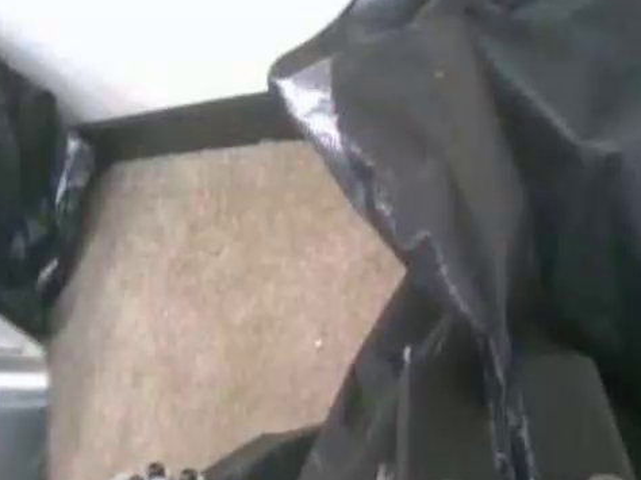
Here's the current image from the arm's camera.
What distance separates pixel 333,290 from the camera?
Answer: roughly 24.9 inches
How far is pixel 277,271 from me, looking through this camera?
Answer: roughly 26.9 inches
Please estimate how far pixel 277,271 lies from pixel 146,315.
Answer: roughly 6.3 inches
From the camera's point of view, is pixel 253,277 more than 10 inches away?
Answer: yes
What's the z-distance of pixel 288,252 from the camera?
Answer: roughly 26.9 inches
